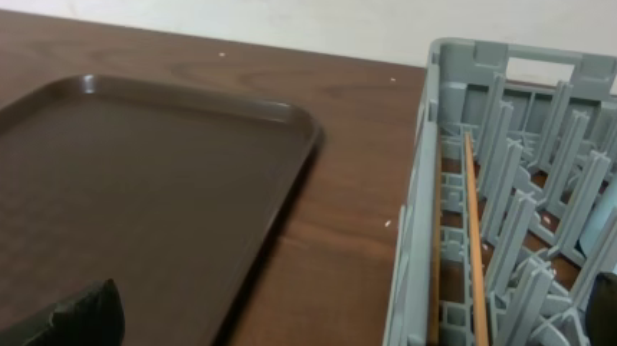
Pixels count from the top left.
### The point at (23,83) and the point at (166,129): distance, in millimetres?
My estimate is 201mm.

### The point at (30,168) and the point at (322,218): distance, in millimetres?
My estimate is 254mm.

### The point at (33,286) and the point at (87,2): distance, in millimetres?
My estimate is 512mm.

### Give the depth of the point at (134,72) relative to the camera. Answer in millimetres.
It's roughly 570mm from the lens.

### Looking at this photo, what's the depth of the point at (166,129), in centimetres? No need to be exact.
47cm from the camera.

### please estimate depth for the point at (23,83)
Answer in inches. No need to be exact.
Somewhere near 21in.

